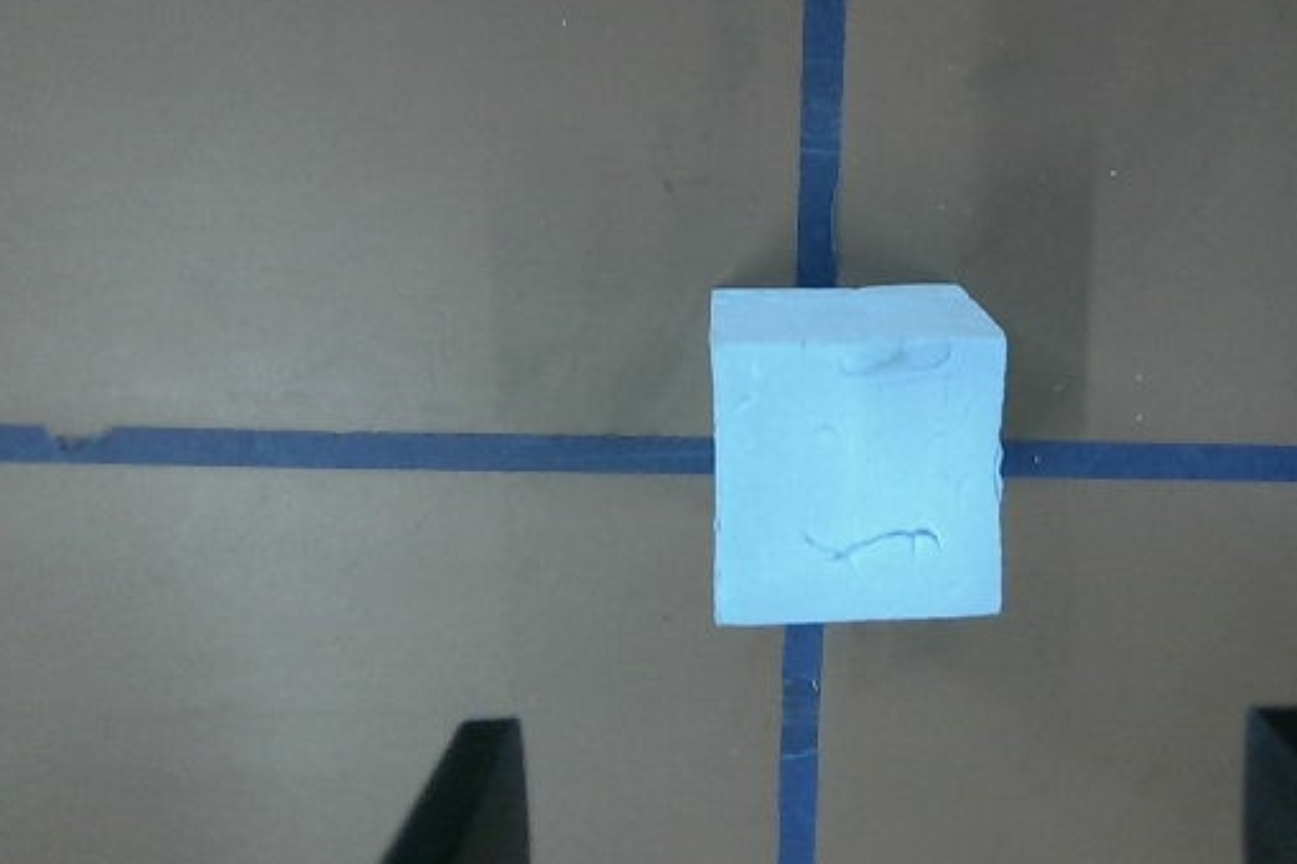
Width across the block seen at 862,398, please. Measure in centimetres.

Roughly 5.7 centimetres

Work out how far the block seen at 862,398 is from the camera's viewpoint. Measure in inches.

Roughly 9.3 inches

